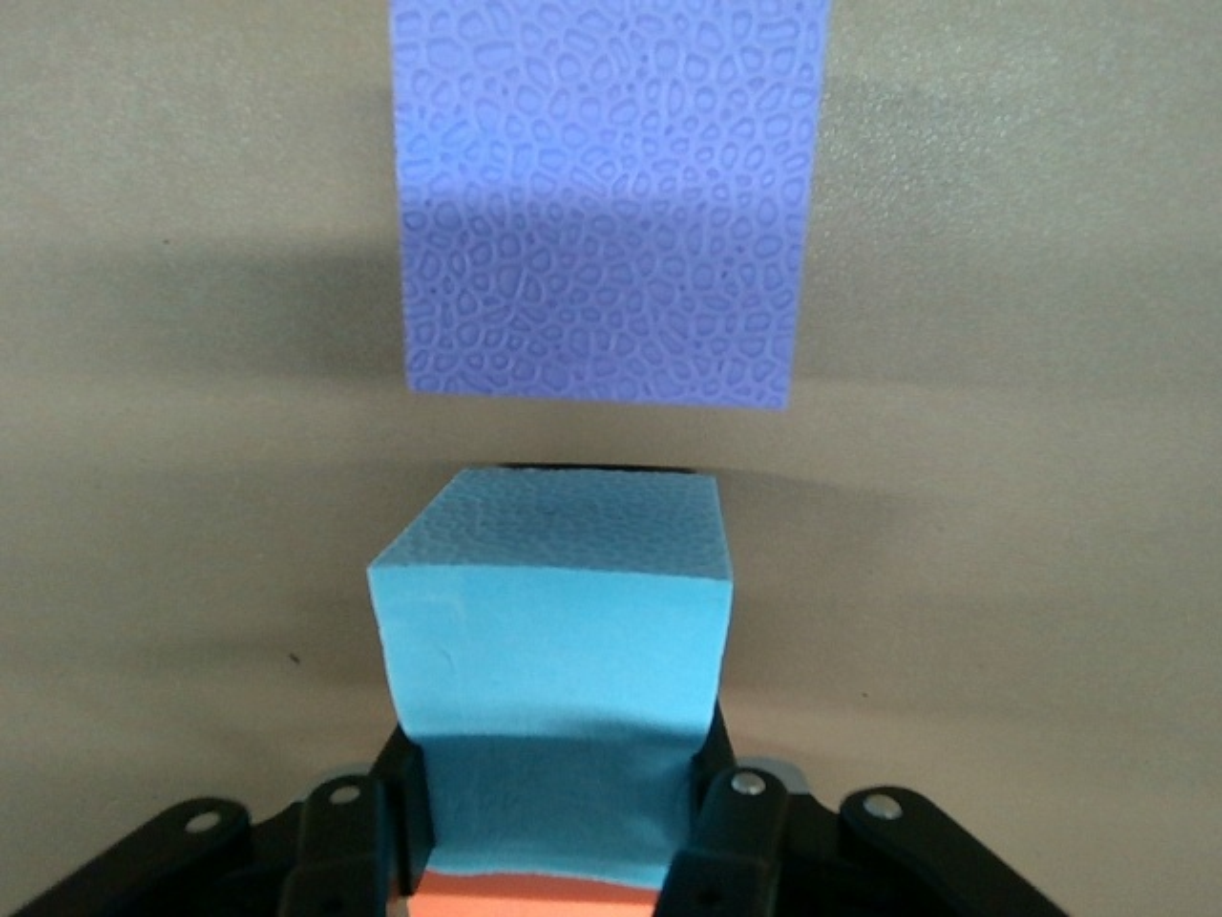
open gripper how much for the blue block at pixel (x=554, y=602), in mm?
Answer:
Approximately 55 mm.
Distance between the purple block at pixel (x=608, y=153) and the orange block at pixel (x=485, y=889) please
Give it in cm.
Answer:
Approximately 14.8 cm.
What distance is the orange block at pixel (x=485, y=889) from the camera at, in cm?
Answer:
Approximately 15.8 cm.
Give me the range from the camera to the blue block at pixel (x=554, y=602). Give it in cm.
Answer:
Approximately 11.7 cm.
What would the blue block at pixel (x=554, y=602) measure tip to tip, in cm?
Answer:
Approximately 8.0 cm.
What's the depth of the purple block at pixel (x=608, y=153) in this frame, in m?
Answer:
Approximately 0.100 m.
